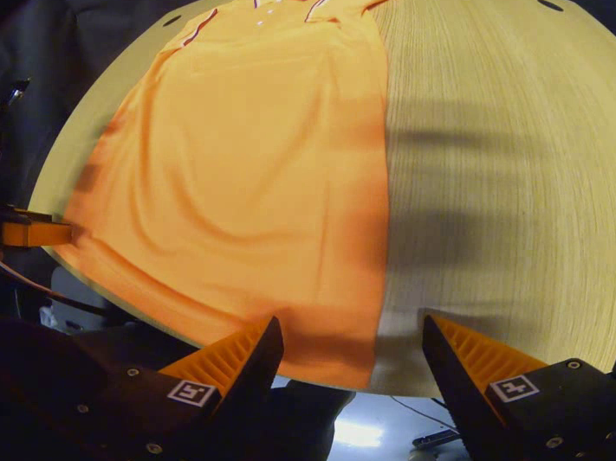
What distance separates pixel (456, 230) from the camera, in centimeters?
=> approximately 15.0 cm
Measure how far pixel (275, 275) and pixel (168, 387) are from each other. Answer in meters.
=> approximately 0.111 m
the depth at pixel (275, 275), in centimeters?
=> approximately 17.6 cm
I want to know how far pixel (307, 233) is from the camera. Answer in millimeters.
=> approximately 177 mm
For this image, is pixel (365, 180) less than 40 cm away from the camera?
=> yes
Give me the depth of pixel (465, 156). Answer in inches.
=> approximately 6.3 in
